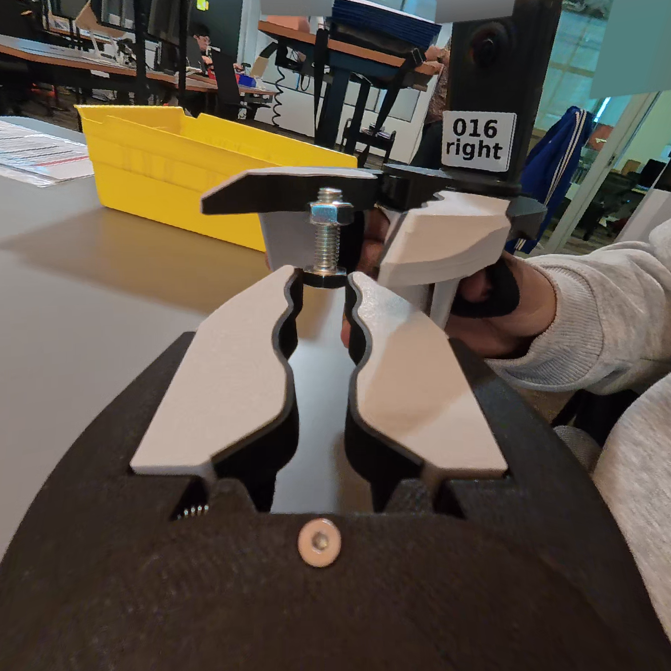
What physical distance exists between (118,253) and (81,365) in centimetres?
15.6

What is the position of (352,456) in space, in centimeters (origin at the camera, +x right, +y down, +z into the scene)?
(0.4, 2.6, 8.1)

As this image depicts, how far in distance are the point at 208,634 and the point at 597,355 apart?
29.4 centimetres

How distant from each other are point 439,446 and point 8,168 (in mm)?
600

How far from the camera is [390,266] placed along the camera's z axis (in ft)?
0.292

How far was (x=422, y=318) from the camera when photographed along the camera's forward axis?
10.1 centimetres

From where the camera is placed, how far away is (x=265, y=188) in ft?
0.452

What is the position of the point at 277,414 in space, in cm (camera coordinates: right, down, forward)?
(-1.2, 1.6, 7.5)

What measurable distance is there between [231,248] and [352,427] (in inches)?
14.20

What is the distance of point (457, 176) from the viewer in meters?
0.177

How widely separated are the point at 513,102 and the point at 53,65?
8.541ft

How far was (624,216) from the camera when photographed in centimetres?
420.0

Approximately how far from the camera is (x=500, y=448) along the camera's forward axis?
0.230 ft

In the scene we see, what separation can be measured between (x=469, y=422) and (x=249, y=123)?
423.8 centimetres

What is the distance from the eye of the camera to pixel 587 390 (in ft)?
1.024

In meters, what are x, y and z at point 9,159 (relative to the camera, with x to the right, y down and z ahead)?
(-0.434, -0.236, 0.442)

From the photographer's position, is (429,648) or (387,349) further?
(387,349)

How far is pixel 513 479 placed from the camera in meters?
0.066

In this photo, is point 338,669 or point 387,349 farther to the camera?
point 387,349

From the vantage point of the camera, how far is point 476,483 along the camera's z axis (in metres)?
0.065

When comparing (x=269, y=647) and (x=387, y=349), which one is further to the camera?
(x=387, y=349)
